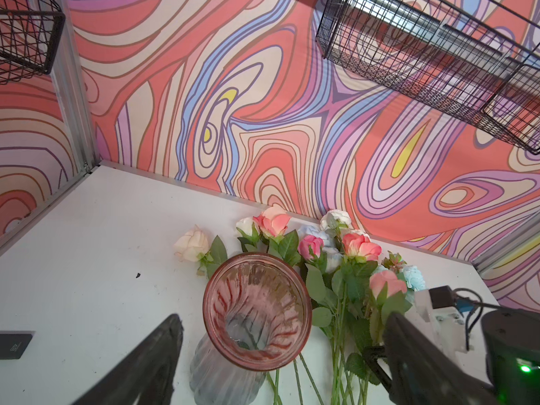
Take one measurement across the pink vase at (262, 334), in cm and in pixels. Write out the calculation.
Actual size ≈ 8.4 cm
Edge pixels: (205, 324), (305, 343)
Size in pixels = sqrt((305 - 205)^2 + (343 - 324)^2) = 102 px
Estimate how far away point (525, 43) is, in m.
0.424
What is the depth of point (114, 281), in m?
0.375
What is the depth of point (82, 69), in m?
0.459
